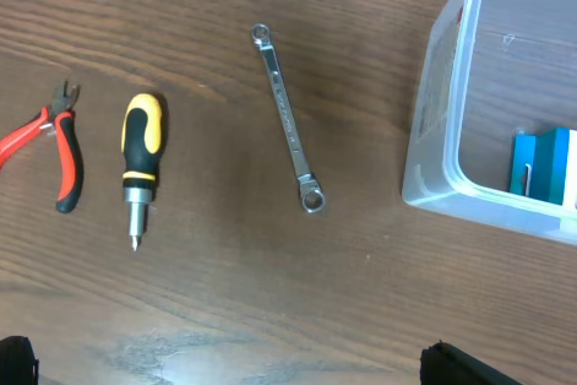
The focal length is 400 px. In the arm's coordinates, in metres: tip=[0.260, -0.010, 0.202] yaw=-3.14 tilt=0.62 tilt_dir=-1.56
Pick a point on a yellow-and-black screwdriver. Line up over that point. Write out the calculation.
Yellow-and-black screwdriver: pixel (141, 145)
Where the gripper would land: (229, 311)
Offset right in the picture: about -0.068 m
Offset up in the picture: about 0.122 m
Picture right, in the arm's axes = (cos(yaw), sin(yaw)) = (cos(-3.14), sin(-3.14)) = (-1.000, -0.002)
Picture up, in the arm's axes = (-sin(yaw), cos(yaw)) = (0.002, -1.000)
Move = offset right * picture right + offset up * picture up = -0.068 * (-1.000, -0.002) + 0.122 * (0.002, -1.000) = (0.068, -0.122) m
Target = tip + move = (0.260, -0.010) + (0.068, -0.122) = (0.328, -0.132) m
Length of the move = sqrt(0.068^2 + (-0.122)^2) = 0.140 m
Lined up already (within 0.02 m)? 0.140 >= 0.02, so no
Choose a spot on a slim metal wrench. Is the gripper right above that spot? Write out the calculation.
Slim metal wrench: pixel (313, 196)
Where the gripper would land: (229, 311)
Offset right in the picture: about 0.065 m
Offset up in the picture: about 0.089 m
Picture right, in the arm's axes = (cos(yaw), sin(yaw)) = (cos(-3.14), sin(-3.14)) = (-1.000, -0.002)
Picture up, in the arm's axes = (-sin(yaw), cos(yaw)) = (0.002, -1.000)
Move = offset right * picture right + offset up * picture up = 0.065 * (-1.000, -0.002) + 0.089 * (0.002, -1.000) = (-0.065, -0.089) m
Target = tip + move = (0.260, -0.010) + (-0.065, -0.089) = (0.195, -0.099) m
Length of the move = sqrt((-0.065)^2 + (-0.089)^2) = 0.110 m
Lined up (within 0.02 m)? 0.110 >= 0.02, so no
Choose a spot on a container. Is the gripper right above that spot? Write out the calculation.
Container: pixel (522, 66)
Where the gripper would land: (229, 311)
Offset right in the picture: about 0.241 m
Offset up in the picture: about 0.201 m
Picture right, in the arm's axes = (cos(yaw), sin(yaw)) = (cos(-3.14), sin(-3.14)) = (-1.000, -0.002)
Picture up, in the arm's axes = (-sin(yaw), cos(yaw)) = (0.002, -1.000)
Move = offset right * picture right + offset up * picture up = 0.241 * (-1.000, -0.002) + 0.201 * (0.002, -1.000) = (-0.241, -0.201) m
Target = tip + move = (0.260, -0.010) + (-0.241, -0.201) = (0.019, -0.211) m
Length of the move = sqrt((-0.241)^2 + (-0.201)^2) = 0.314 m
Lined up (within 0.02 m)? 0.314 >= 0.02, so no
